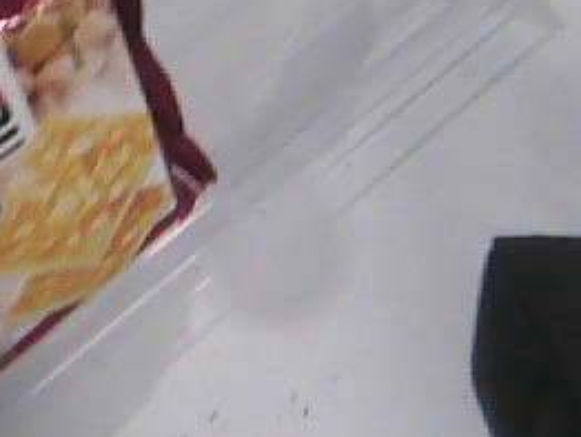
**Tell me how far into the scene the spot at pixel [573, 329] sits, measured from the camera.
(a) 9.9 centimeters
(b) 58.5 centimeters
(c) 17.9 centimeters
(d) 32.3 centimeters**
a

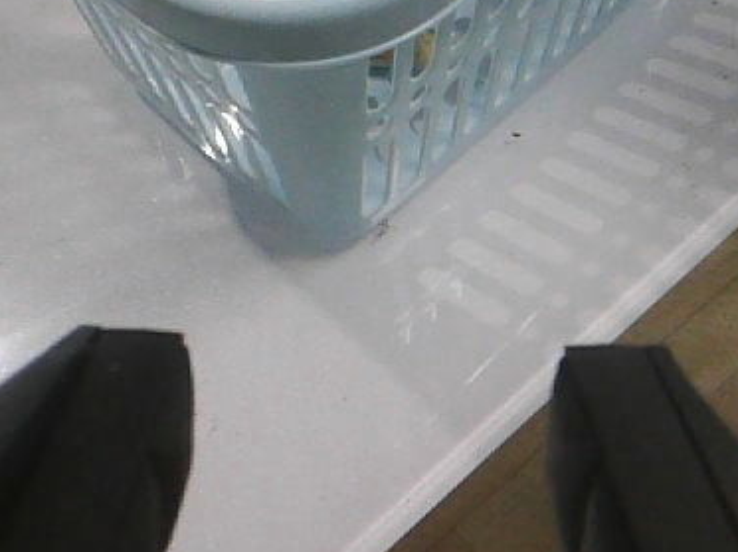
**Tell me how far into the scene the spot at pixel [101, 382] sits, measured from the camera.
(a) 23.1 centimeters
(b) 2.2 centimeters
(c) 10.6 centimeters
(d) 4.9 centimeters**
c

